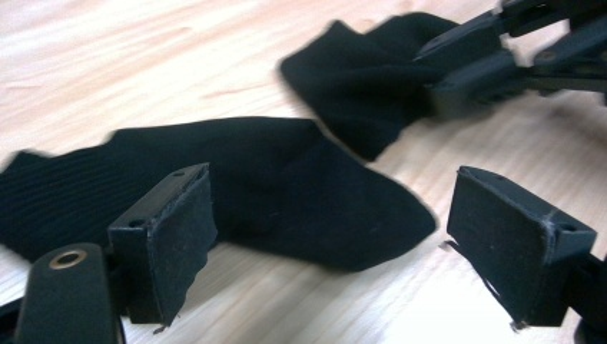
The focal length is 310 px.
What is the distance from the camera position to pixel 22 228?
116 mm

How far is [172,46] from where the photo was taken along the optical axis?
195 mm

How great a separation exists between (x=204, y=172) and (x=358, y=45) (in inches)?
5.14

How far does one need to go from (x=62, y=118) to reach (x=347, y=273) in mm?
162

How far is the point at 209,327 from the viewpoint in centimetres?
12.0

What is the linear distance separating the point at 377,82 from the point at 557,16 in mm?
95

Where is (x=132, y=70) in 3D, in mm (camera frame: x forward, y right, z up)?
(180, -100, 59)

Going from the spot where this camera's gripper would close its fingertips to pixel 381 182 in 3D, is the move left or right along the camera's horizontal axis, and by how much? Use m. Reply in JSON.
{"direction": "right", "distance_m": 0.027}

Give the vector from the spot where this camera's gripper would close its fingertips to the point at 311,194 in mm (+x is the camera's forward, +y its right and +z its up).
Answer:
(28, -6, -2)

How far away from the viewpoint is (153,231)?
0.063 metres

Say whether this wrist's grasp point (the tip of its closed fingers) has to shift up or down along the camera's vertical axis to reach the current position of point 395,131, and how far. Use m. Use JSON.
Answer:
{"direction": "up", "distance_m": 0.030}

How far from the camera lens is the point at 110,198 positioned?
0.382 ft

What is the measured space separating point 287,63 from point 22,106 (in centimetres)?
14.3

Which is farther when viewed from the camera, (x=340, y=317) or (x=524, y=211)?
(x=340, y=317)

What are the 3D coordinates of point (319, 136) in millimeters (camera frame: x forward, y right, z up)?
(160, 8, 18)

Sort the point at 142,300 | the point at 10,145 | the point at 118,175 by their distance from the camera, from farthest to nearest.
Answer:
1. the point at 10,145
2. the point at 118,175
3. the point at 142,300

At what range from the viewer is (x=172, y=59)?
18.9 centimetres

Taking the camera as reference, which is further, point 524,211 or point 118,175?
point 118,175

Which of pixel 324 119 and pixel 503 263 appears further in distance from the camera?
pixel 324 119

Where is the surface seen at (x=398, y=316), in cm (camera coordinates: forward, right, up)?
(13.1, 4.0, -6.1)

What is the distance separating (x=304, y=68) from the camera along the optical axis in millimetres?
186

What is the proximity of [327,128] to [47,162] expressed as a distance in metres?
0.128

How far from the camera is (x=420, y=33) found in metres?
0.194

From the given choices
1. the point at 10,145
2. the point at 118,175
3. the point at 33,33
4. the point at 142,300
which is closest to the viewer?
the point at 142,300

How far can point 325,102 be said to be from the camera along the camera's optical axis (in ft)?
0.569

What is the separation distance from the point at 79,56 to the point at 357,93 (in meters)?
0.163

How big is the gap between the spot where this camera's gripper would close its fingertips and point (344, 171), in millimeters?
38
